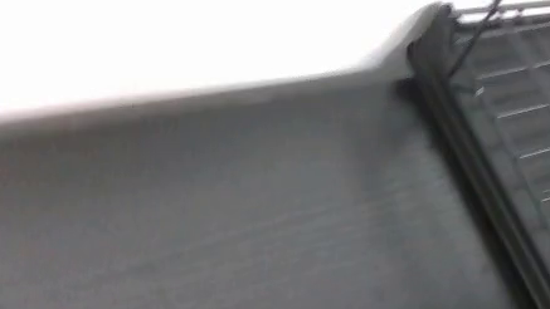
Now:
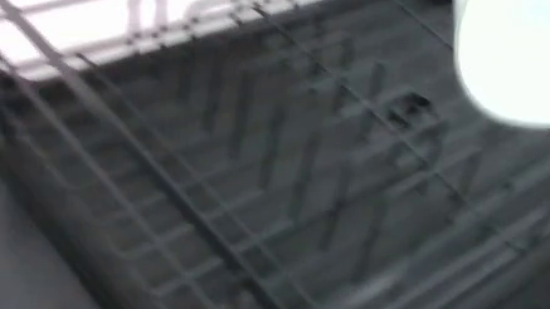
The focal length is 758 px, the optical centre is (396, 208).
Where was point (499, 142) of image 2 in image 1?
out of view
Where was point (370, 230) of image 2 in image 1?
out of view
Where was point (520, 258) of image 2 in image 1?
out of view
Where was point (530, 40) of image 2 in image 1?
out of view
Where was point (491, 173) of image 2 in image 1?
out of view
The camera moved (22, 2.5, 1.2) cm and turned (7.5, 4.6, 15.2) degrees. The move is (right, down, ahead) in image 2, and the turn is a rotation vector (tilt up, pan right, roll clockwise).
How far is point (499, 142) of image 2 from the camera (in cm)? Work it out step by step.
Match in image 1: out of view, so can't triangulate
Estimated depth ≈ 62.6 cm
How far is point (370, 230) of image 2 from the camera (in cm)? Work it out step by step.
Match in image 1: out of view, so can't triangulate
Estimated depth ≈ 52.4 cm
